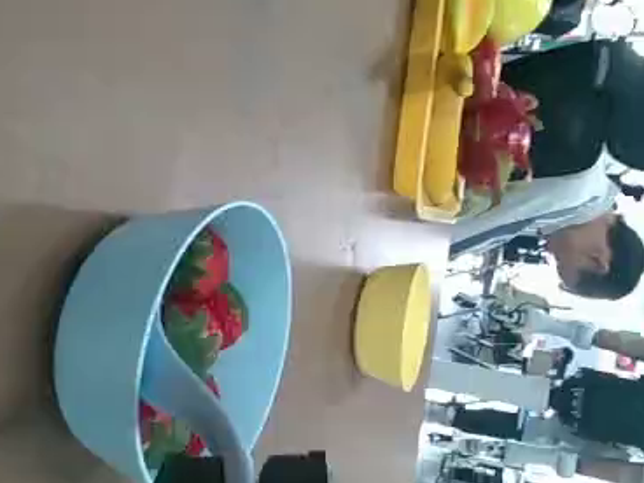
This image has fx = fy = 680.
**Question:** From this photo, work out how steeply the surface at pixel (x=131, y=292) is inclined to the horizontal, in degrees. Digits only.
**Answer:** 77

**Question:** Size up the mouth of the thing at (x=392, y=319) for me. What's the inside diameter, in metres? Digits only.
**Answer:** 0.111

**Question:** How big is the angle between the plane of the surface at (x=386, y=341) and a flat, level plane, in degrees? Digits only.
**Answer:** 76

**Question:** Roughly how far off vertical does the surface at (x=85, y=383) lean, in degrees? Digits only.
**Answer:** 12

